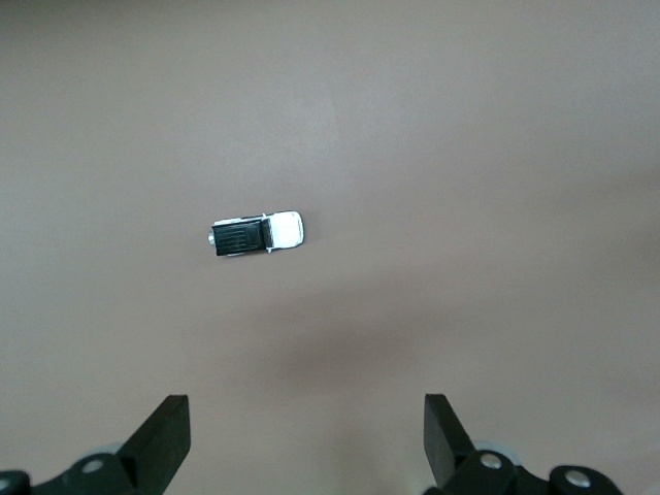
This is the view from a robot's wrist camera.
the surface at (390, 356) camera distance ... 62 cm
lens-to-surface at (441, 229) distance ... 59 cm
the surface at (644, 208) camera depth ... 59 cm
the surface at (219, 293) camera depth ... 61 cm
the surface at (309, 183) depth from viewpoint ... 58 cm
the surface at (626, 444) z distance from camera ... 65 cm
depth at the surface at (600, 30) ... 55 cm
